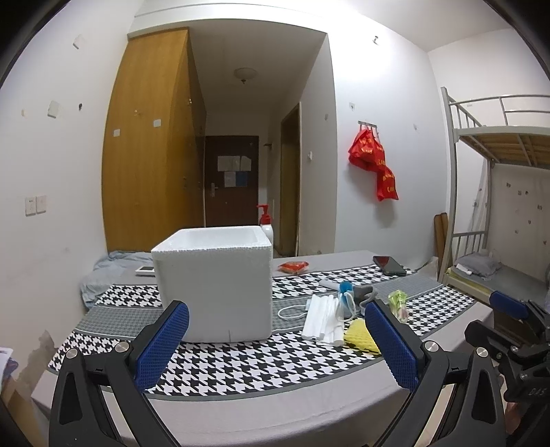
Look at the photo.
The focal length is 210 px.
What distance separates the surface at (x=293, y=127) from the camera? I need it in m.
2.55
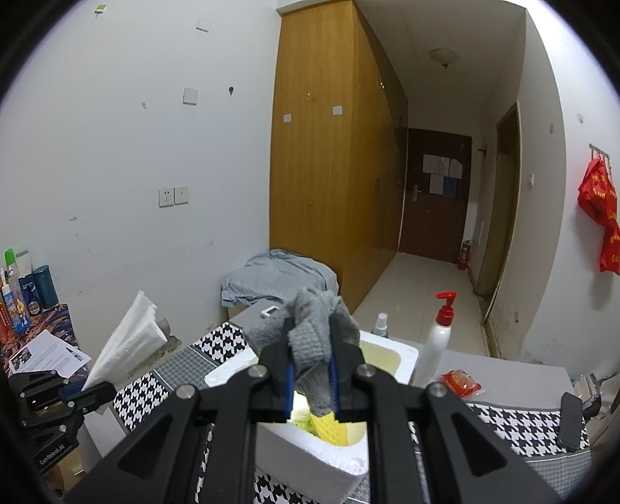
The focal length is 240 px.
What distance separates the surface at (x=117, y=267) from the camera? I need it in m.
0.80
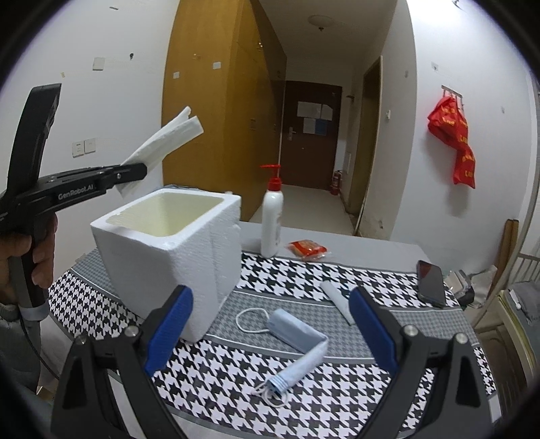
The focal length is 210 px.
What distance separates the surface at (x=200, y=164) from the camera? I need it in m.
1.48
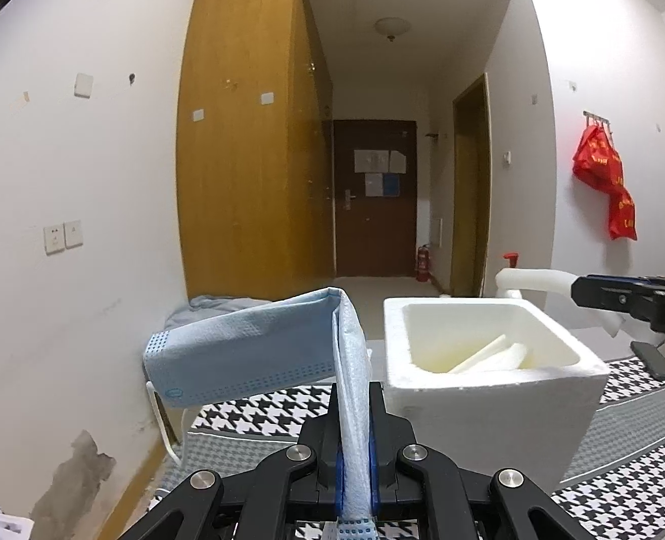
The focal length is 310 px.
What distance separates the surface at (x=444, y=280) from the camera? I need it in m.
3.14
